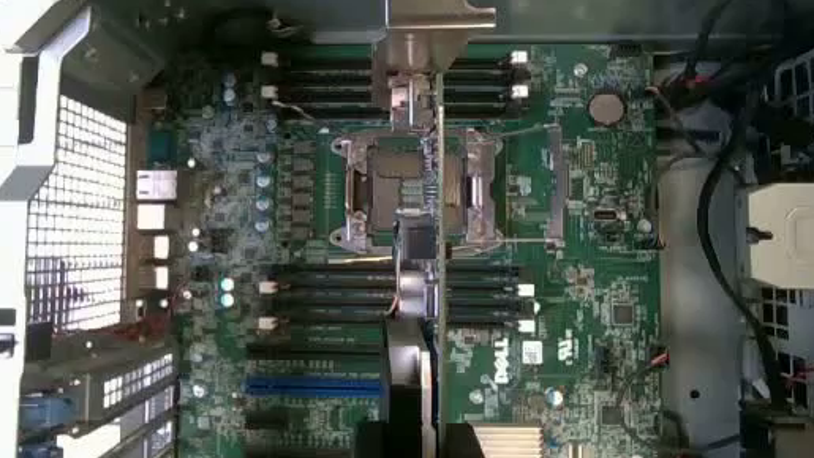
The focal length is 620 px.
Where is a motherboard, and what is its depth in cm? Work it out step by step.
Pixel: (291, 171)
Edges: (163, 277), (658, 277)
Size in the image = 658 - 163 = 495 px
True size ≈ 28.9 cm
Depth = focal length * true size / size in the image = 620 * 28.9 / 495 = 36.2 cm
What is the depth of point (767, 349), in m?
0.334
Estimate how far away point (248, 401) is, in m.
0.371
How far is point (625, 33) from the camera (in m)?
0.353
